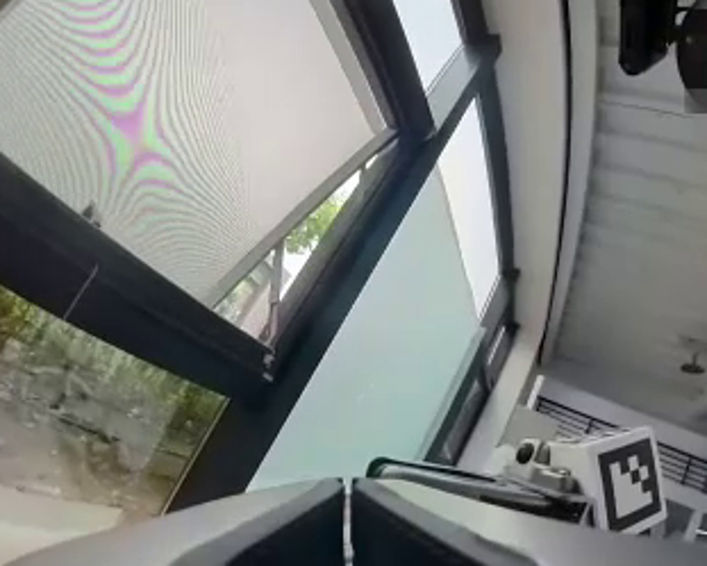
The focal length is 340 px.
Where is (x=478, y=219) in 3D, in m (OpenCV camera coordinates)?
(0.657, -0.342, 1.760)

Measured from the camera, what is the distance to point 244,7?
2.016 ft

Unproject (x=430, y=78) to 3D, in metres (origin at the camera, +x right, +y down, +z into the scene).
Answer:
(0.279, -0.748, 1.159)

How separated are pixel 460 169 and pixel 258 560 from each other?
5.152 ft

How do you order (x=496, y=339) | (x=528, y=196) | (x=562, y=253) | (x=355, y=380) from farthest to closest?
(x=496, y=339), (x=562, y=253), (x=528, y=196), (x=355, y=380)

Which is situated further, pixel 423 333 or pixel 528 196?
pixel 528 196

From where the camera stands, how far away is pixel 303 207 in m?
0.940

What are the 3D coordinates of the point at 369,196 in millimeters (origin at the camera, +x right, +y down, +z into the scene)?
(41, -224, 882)

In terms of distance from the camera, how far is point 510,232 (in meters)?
2.160

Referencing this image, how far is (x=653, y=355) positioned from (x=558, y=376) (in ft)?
3.747

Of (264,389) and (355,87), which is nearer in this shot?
(264,389)

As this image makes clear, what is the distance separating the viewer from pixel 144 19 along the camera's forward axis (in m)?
0.519

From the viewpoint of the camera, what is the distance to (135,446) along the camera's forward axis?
1662mm

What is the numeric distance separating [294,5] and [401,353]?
1273 millimetres

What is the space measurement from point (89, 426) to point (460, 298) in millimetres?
2191

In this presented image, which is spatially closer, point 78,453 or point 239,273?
point 239,273

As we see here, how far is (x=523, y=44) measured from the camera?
46.11 inches

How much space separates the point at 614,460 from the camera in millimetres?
164

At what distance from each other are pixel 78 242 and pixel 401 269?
1.063 metres

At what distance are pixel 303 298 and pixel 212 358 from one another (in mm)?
256

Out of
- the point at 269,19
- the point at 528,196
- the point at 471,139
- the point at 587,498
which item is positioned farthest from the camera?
the point at 528,196

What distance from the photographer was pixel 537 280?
2.434 metres

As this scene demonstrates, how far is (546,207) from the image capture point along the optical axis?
183.9cm
